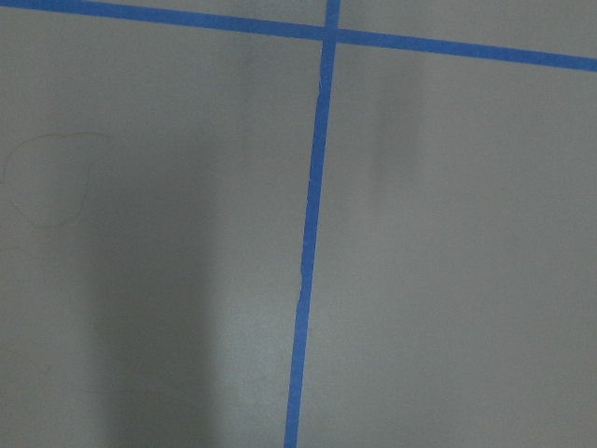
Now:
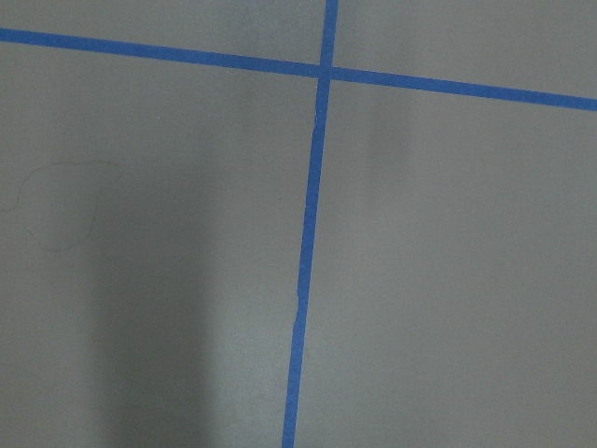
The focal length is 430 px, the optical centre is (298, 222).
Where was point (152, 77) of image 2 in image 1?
[144, 42]
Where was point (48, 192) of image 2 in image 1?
[36, 166]
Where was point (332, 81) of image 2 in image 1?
[338, 44]
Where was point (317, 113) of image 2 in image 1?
[322, 79]
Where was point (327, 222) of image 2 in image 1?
[333, 197]
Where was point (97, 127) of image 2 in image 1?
[87, 96]
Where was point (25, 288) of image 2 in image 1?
[16, 268]
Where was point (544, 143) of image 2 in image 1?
[565, 111]
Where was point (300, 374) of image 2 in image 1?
[305, 356]
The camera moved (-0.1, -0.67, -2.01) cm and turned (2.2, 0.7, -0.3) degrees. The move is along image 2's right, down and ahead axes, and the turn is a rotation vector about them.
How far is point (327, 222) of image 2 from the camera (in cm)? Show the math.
Same point in image 1: (333, 197)
Lens distortion: small
Without the rotation = (333, 197) rotated by (-2.2, -0.7, 0.3) degrees = (328, 214)
Shift in y = 214 − 222 = -8 px, too small to triangulate
Estimated depth ≈ 35.6 cm
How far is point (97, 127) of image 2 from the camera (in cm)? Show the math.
Same point in image 1: (87, 96)
Lens distortion: small
Without the rotation = (87, 96) rotated by (-2.2, -0.7, 0.3) degrees = (83, 112)
Shift in y = 112 − 127 = -15 px
Pixels from centre = 112 − 222 = -110 px
Depth = (focal length × move down − pixels from centre × move ahead) ÷ shift = (430 × (-0.67) − (-110) × (-2.01)) ÷ (-15) = (-288.1 − 221.1) ÷ (-15) = -509.2 ÷ (-15) = 33.9 cm
